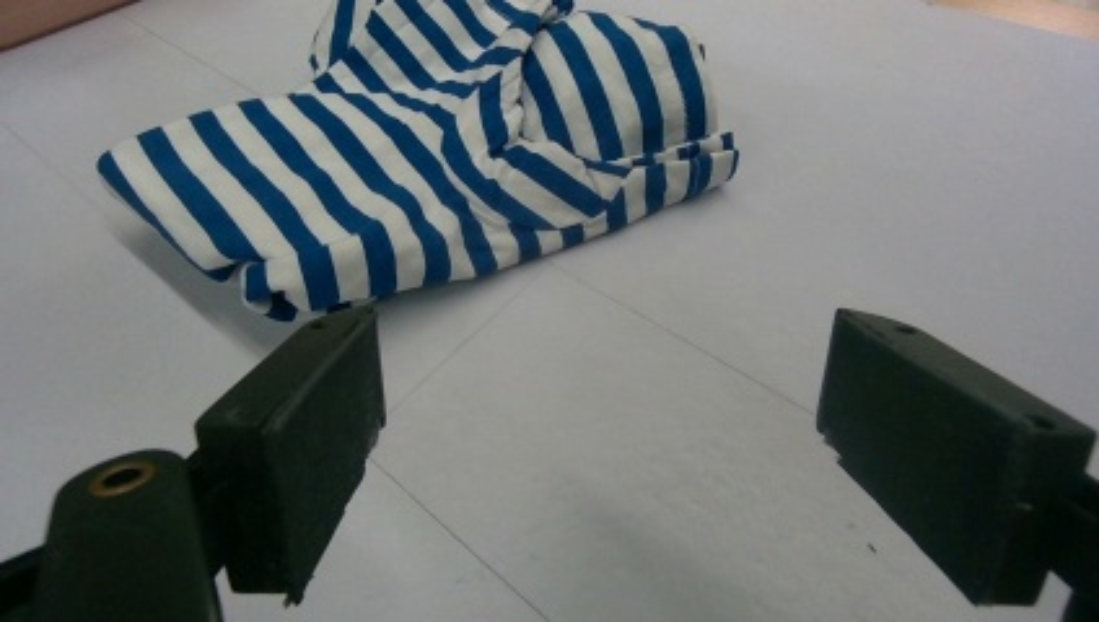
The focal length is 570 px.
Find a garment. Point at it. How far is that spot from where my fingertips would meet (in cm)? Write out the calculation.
Where the fingertips would meet: at (593, 343), depth ~ 11.2 cm
Garment: at (498, 125), depth ~ 21.4 cm
Ahead = object depth - fingertip depth = 21.4 - 11.2 = 10.2 cm
Right of the fingertips ~ -2.8 cm
Down from the fingertips ~ -7.7 cm
Straight-line distance = sqrt(ahead**2 + right**2 + down**2) = sqrt(10.2**2 + (-2.8)**2 + (-7.7)**2) = 13.1 cm
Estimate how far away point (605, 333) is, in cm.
19.0
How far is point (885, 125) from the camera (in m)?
0.260
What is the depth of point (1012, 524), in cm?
6.5
